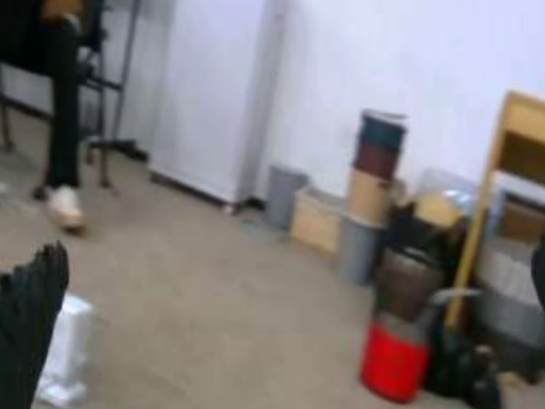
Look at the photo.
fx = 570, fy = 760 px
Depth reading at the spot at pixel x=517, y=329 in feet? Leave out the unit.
7

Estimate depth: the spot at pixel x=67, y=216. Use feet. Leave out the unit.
7

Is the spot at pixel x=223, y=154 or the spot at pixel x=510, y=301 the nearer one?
spot at pixel x=510, y=301

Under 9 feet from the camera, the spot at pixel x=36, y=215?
Yes.

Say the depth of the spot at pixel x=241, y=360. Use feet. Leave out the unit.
5

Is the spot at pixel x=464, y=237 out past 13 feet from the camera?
No.

